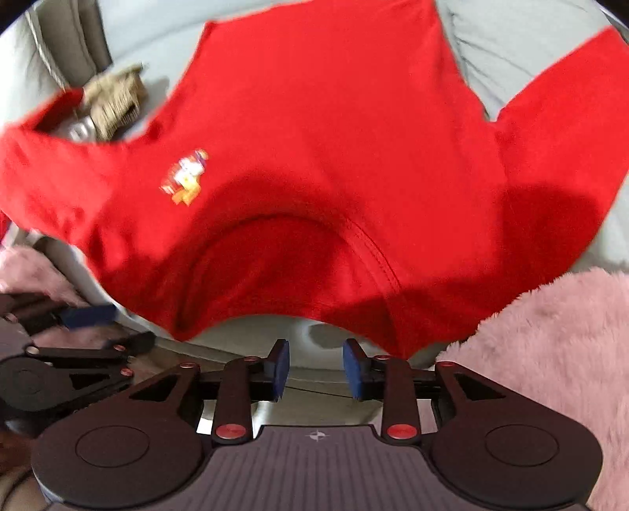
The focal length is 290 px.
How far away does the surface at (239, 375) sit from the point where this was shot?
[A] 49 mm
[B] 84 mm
B
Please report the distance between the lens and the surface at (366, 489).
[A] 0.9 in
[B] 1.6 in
B
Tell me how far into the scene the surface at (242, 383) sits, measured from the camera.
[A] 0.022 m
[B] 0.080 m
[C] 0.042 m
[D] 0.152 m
B
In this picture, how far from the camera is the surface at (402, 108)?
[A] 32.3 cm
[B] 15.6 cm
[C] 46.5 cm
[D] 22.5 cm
D
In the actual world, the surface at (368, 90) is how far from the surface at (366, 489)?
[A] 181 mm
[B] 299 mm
B
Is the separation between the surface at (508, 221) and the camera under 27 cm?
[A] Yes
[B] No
A
